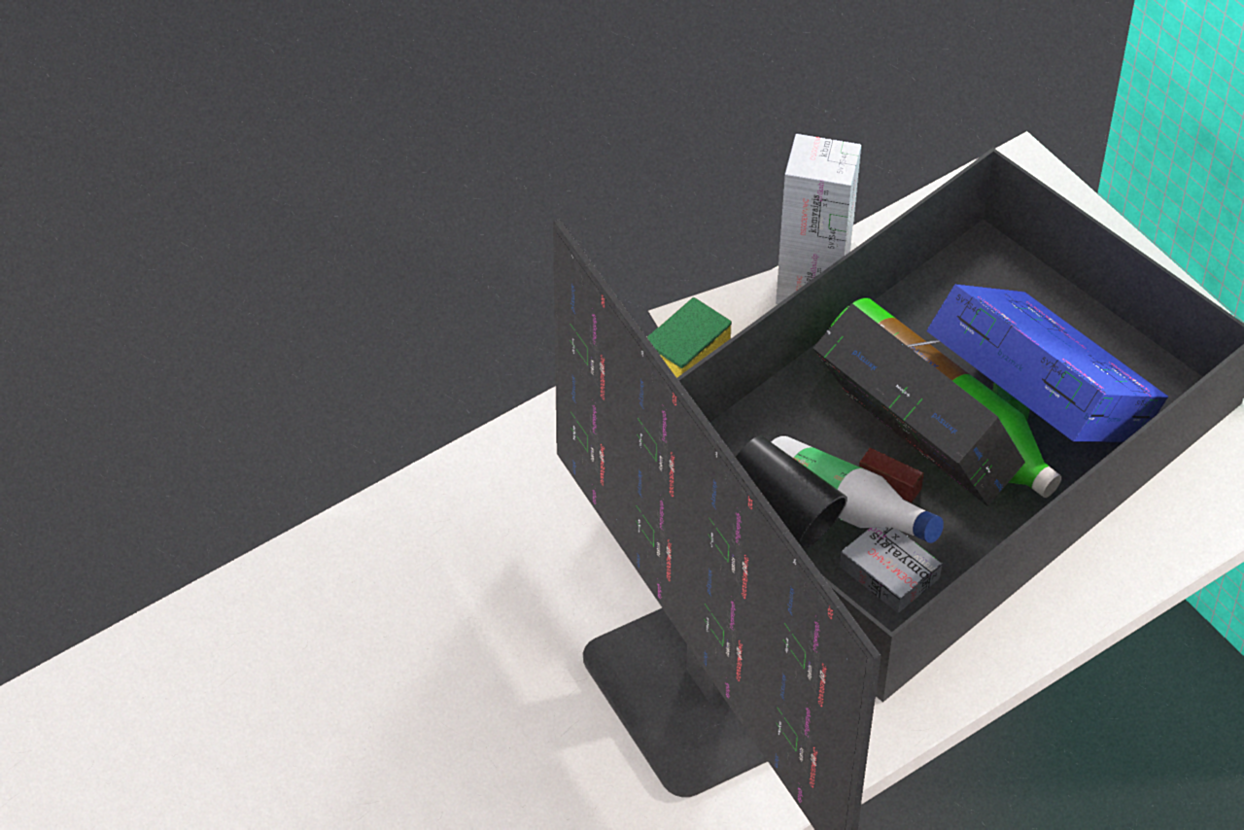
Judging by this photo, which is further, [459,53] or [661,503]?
[459,53]

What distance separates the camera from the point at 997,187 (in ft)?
11.45

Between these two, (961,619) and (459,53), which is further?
(459,53)

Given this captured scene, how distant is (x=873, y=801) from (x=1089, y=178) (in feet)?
4.05

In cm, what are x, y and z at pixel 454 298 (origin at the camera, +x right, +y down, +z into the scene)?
(-25.8, -17.9, 452.5)

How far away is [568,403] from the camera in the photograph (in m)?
3.11

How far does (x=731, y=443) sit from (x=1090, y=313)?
0.47 meters

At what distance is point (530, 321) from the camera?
4498 millimetres

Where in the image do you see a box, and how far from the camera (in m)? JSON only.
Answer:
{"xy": [815, 210], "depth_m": 3.326}

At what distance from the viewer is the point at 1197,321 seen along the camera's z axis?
3.34 m

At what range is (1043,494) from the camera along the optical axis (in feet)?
10.59

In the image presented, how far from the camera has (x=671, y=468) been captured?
2.89 metres

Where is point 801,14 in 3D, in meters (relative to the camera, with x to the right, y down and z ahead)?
(0.301, -0.673, 4.936)

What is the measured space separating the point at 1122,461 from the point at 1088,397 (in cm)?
8.4

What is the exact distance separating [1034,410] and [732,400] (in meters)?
0.36

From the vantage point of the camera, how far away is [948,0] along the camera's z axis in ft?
16.27

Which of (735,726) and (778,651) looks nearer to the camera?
(778,651)

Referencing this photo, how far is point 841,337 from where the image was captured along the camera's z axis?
10.265ft
